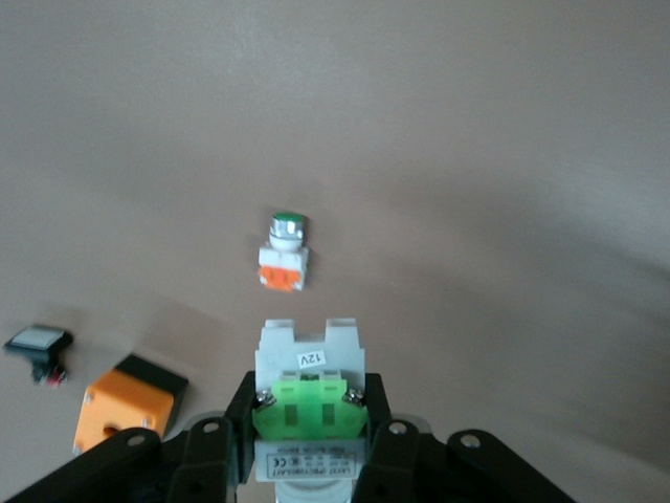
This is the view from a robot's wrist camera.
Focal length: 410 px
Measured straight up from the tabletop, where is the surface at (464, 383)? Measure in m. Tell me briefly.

Relative to the tabletop, the height of the surface at (464, 383) is 0.000 m.

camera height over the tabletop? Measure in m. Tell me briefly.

The camera is 0.343 m above the tabletop.

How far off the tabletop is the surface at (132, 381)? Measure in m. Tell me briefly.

The surface at (132, 381) is 0.033 m above the tabletop.

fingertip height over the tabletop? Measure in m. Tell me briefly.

To bring its tips level with the tabletop, the hand must descend 0.207 m.

